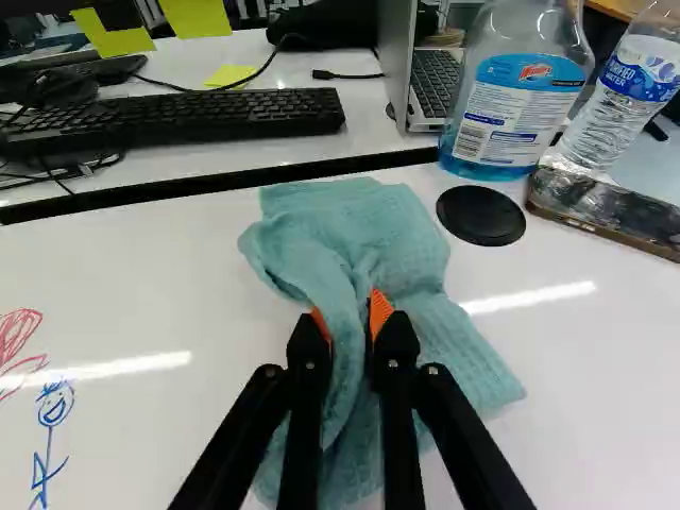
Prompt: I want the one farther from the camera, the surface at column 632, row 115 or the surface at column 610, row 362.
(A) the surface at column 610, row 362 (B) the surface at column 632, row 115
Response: (B) the surface at column 632, row 115

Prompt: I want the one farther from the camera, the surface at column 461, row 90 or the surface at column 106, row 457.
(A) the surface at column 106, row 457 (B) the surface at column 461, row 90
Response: (B) the surface at column 461, row 90

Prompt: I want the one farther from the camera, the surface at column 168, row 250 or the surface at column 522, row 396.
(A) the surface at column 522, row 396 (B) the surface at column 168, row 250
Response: (B) the surface at column 168, row 250

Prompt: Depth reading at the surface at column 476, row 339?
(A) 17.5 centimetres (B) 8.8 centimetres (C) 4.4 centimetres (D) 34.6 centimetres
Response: (A) 17.5 centimetres

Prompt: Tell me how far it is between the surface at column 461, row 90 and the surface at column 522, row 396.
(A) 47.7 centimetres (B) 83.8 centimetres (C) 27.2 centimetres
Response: (C) 27.2 centimetres

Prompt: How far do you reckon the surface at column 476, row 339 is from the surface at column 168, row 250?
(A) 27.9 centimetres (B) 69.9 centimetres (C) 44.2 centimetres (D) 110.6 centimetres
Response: (A) 27.9 centimetres

